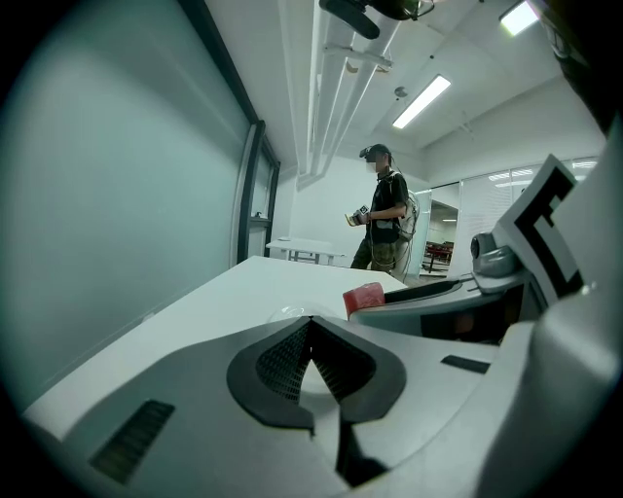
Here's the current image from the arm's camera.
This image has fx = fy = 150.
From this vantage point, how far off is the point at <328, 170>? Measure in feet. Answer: 9.8 feet
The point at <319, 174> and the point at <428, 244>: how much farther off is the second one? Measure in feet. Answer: 1.6 feet
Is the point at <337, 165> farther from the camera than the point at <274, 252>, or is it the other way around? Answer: The point at <337, 165>
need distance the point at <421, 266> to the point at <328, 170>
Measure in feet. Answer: 11.8 feet
